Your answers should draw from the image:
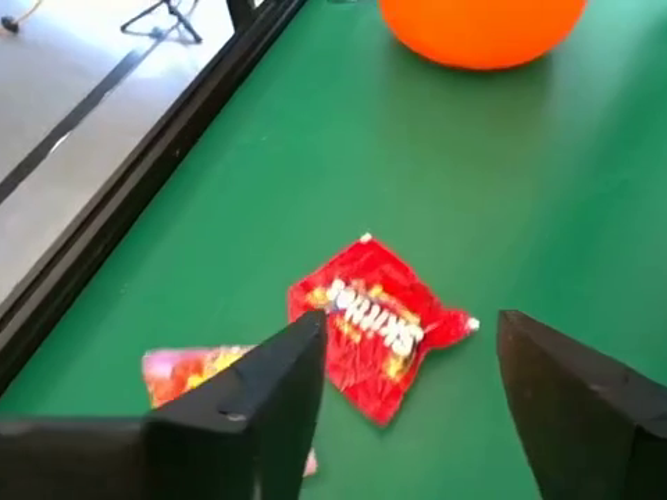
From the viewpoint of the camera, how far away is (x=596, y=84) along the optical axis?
305 mm

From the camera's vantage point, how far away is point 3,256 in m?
1.346

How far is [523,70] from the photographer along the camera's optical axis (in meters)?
0.318

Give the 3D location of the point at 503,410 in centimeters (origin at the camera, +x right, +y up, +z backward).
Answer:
(7.5, -7.1, -19.4)

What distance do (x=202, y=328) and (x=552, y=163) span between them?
225mm

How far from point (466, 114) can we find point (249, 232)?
0.164 meters

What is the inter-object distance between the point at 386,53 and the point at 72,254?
10.02 inches

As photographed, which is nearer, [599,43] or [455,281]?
[455,281]

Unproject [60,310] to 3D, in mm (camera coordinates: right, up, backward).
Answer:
(-142, -32, -240)

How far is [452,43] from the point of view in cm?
29.7

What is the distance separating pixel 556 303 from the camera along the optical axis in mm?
220

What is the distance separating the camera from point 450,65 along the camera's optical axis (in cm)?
31.9

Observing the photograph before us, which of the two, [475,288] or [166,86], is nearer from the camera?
[475,288]

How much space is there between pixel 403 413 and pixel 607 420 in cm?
14.9

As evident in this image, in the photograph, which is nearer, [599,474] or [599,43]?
[599,474]

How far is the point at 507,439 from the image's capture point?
188 millimetres

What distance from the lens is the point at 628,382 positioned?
6.4cm
